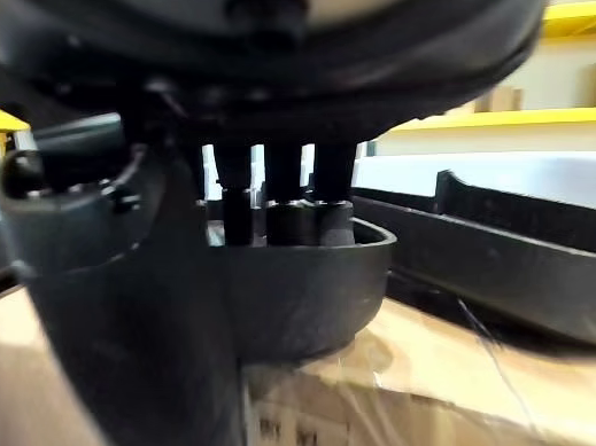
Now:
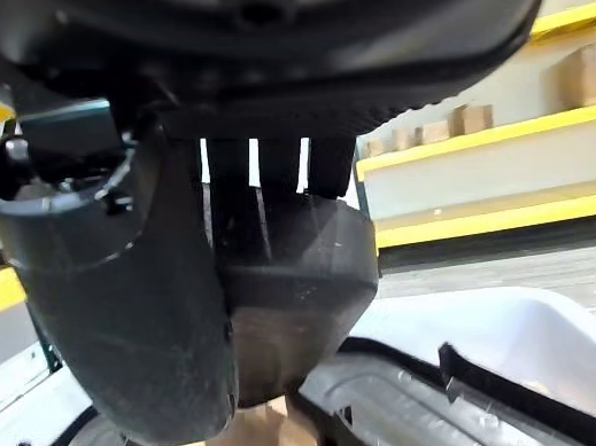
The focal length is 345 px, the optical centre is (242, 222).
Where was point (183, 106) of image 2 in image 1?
on the gripper
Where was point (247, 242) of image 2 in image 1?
moved
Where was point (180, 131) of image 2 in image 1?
on the gripper
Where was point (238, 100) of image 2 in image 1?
on the gripper
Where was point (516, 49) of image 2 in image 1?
on the gripper
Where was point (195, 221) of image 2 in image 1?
on the gripper
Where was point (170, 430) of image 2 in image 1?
on the gripper
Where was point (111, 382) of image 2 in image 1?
on the gripper
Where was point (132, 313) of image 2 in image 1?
on the gripper
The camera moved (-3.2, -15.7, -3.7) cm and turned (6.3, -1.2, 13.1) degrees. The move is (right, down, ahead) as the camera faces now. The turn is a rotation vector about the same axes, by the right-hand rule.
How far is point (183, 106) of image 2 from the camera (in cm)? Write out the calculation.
Same point in image 1: it moves with the camera, so can't triangulate
Depth ≈ 6.2 cm
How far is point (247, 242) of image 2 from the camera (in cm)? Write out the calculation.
Same point in image 1: it moved, so can't triangulate
Depth ≈ 9.2 cm
